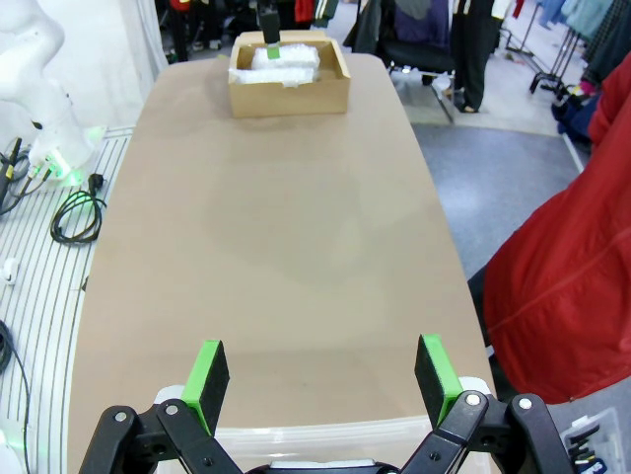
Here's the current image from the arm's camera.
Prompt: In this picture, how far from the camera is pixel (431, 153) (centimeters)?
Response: 201.1 centimeters.

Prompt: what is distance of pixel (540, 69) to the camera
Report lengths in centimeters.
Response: 283.7 centimeters.

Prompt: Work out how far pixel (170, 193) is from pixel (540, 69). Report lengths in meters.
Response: 3.801 meters.

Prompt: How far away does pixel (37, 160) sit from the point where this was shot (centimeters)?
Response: 71.6 centimeters.

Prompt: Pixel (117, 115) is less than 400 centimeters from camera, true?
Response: Yes.

